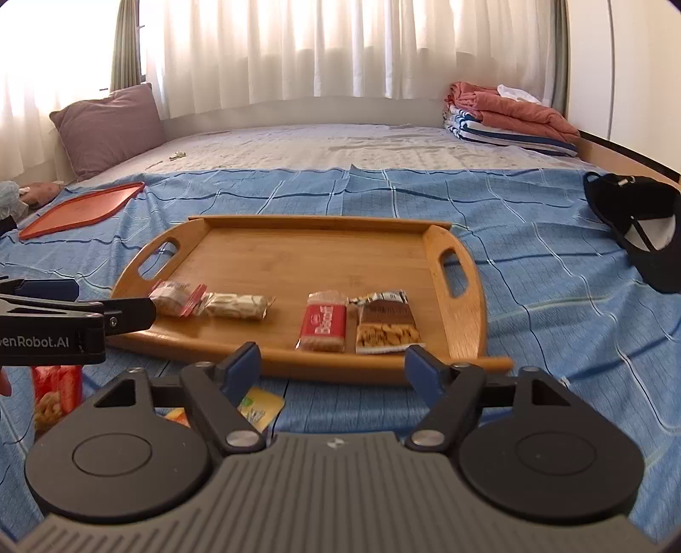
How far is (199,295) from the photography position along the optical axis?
0.280 metres

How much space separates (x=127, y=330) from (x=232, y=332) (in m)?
0.124

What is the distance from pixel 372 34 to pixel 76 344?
1584 mm

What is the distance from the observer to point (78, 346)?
0.324 ft

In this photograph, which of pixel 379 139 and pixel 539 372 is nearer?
pixel 539 372

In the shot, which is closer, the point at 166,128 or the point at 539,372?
the point at 539,372

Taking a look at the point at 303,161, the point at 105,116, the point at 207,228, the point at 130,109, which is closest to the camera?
the point at 207,228

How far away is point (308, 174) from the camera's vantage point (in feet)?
2.178

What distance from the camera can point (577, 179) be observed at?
23.65 inches

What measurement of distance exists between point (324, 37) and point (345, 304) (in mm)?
1458

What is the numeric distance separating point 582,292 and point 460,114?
3.700ft

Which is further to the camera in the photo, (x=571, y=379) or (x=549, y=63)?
(x=549, y=63)

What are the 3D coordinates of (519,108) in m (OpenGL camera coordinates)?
(0.712, 0.637, -0.972)

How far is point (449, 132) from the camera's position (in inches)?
49.98

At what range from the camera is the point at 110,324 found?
0.128 metres

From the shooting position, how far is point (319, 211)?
47.8 centimetres

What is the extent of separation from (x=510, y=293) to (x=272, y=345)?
0.244 metres

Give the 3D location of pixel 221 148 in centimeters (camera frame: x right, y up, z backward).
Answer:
(-42.4, 45.4, -105.7)

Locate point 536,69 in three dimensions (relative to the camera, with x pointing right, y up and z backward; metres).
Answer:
(1.031, 1.046, -1.145)

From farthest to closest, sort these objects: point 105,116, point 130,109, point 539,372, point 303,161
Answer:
point 130,109 → point 105,116 → point 303,161 → point 539,372

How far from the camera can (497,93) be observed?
1156 mm

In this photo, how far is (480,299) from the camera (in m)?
0.246

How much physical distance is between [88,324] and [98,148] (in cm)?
145.4
